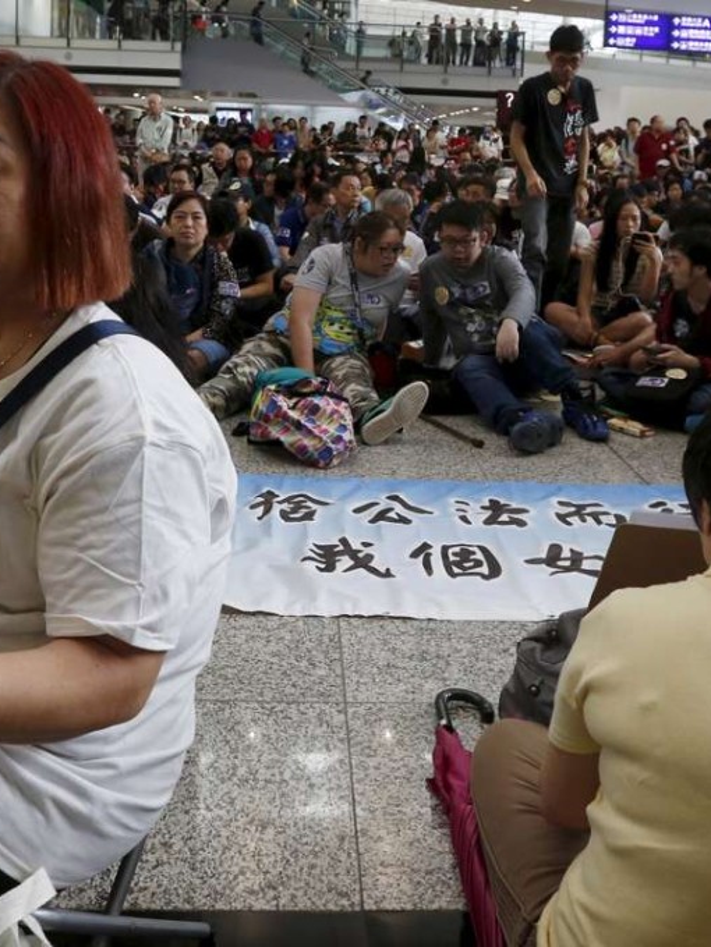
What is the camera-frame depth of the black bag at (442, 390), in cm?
544.1
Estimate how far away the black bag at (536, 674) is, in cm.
225.4
